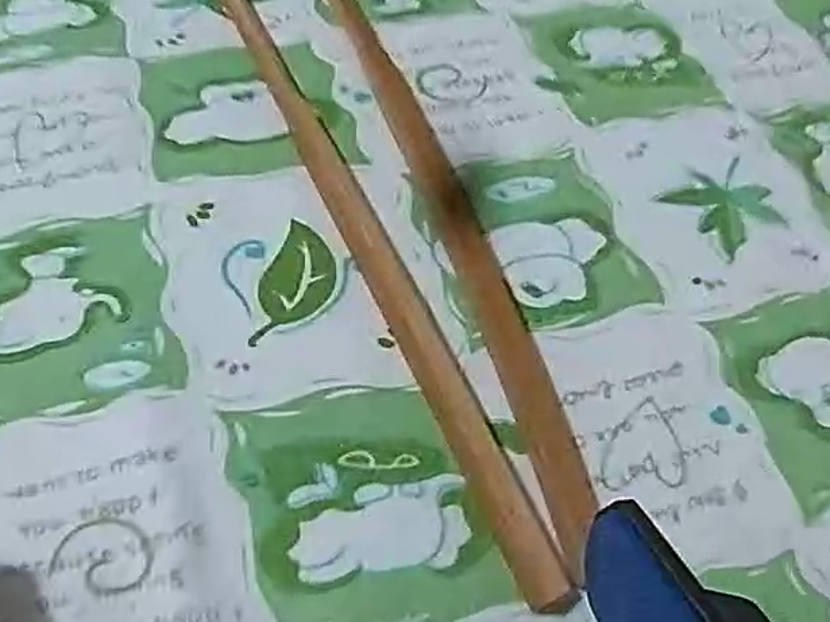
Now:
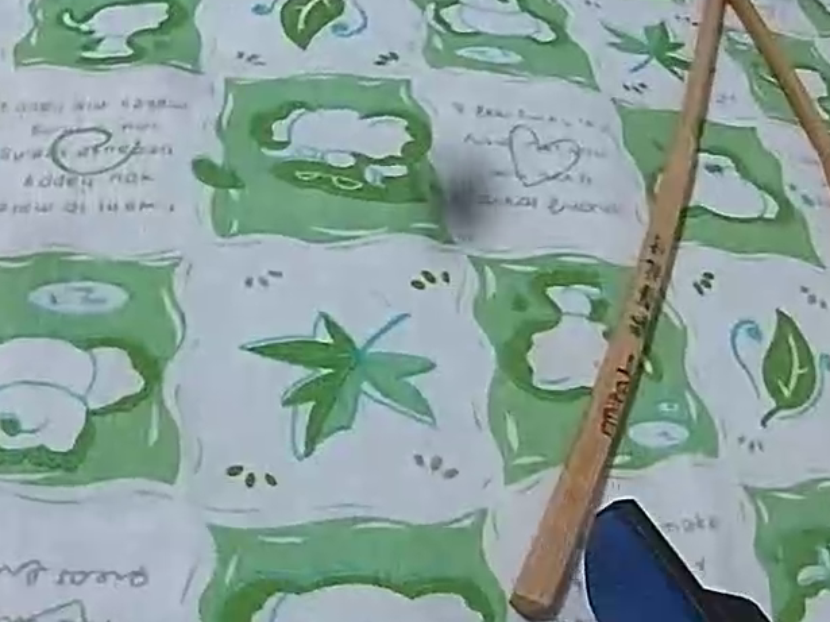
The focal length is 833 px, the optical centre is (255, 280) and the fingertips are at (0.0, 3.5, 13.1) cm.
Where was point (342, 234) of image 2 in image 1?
out of view
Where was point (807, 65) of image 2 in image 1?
out of view
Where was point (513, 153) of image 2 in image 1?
[18, 141]
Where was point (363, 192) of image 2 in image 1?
out of view
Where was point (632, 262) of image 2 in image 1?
[119, 212]
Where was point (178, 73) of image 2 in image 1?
out of view
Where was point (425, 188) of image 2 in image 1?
out of view
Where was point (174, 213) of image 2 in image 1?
out of view
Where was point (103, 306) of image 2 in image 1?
out of view
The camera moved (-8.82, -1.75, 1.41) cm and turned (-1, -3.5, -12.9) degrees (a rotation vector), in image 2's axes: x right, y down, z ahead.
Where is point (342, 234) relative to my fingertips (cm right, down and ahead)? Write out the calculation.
In image 1: out of view, so can't triangulate
Estimated depth ~ 15.3 cm
Right of the camera = (x - centre x) * depth / focal length = (342 - 255) * 15.3 / 833 = 1.6 cm
Down from the camera = (y - centre y) * depth / focal length = (234 - 280) * 15.3 / 833 = -0.8 cm
Offset = (right, down, depth) - fingertips = (1.6, -0.8, 15.3) - (0.0, 3.5, 13.1) = (1.6, -4.3, 2.2) cm
Between the fingers? no
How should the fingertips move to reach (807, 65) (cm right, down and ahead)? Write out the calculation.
In image 1: out of view, so can't triangulate
Estimated depth ~ 20.0 cm
Right of the camera ~ 16.3 cm
Down from the camera ~ -6.4 cm
Offset = (right, down, depth) - fingertips = (16.3, -6.4, 20.0) - (0.0, 3.5, 13.1) = (16.3, -9.9, 6.9) cm
Between the fingers? no
